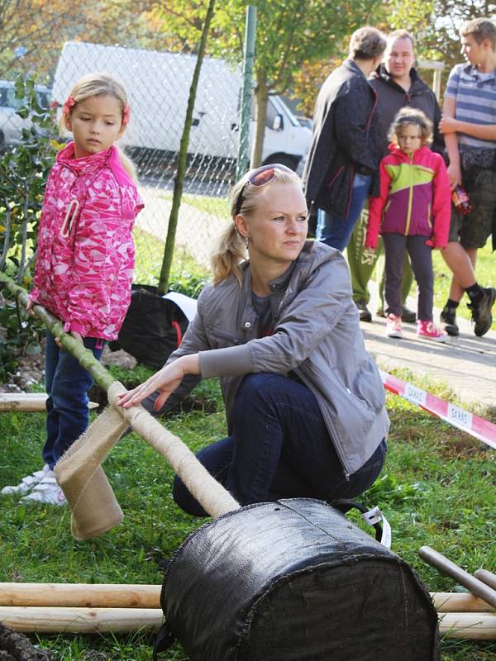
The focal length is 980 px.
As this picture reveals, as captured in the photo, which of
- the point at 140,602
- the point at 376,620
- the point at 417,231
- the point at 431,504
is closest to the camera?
the point at 376,620

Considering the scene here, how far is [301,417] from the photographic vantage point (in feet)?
9.80

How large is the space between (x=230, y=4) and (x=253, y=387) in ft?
33.2

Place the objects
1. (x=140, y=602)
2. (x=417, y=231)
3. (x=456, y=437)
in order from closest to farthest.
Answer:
1. (x=140, y=602)
2. (x=456, y=437)
3. (x=417, y=231)

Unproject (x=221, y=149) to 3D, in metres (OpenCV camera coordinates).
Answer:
(-0.35, -2.36, 12.80)

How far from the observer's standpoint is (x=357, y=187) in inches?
267

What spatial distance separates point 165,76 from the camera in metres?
14.7

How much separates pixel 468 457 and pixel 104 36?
17.2 meters

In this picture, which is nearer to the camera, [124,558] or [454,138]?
[124,558]

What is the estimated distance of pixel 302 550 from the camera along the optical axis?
6.83 ft

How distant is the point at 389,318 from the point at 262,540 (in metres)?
5.02

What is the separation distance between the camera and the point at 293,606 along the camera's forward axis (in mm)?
2045

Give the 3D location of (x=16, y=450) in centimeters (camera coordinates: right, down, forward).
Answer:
(-105, 55, 446)

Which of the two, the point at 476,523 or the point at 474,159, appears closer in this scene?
the point at 476,523

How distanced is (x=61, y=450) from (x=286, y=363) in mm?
1355

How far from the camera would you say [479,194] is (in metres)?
7.10

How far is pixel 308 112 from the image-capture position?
24.0m

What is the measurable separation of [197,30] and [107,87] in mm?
10805

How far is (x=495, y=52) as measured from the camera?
6992mm

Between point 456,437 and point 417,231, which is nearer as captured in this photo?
point 456,437

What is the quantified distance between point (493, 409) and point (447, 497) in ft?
4.37

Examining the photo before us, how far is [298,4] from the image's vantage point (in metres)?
13.5

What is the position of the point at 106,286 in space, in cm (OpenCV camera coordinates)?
(-55, -17, 380)
